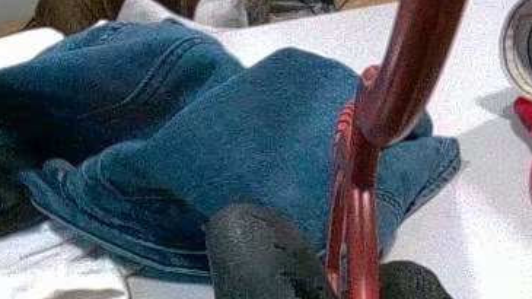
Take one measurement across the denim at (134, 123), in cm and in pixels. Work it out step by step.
Actual span ≈ 12.5 cm
Edge pixels: (106, 247), (157, 23)
Span in pixels = √((157 - 106)² + (247 - 23)²) = 230 px
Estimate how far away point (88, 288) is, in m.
0.326
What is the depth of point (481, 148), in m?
0.409
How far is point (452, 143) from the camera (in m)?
0.388
